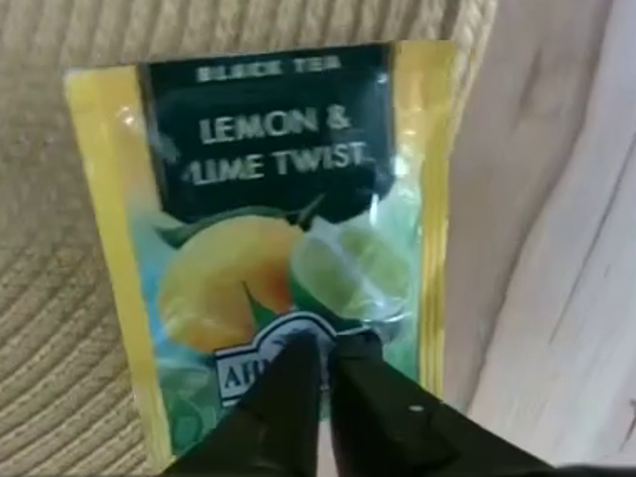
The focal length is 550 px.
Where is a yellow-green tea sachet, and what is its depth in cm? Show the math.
Location: (266, 156)
Edge pixels: (110, 270), (448, 193)
Size in the image = sqrt((448 - 110)**2 + (270 - 193)**2) = 347 px
Physical size ~ 6.4 cm
Depth = focal length * physical size / size in the image = 550 * 6.4 / 347 = 10.1 cm
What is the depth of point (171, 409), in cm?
10.5
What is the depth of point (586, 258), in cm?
11.3
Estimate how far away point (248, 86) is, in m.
0.091
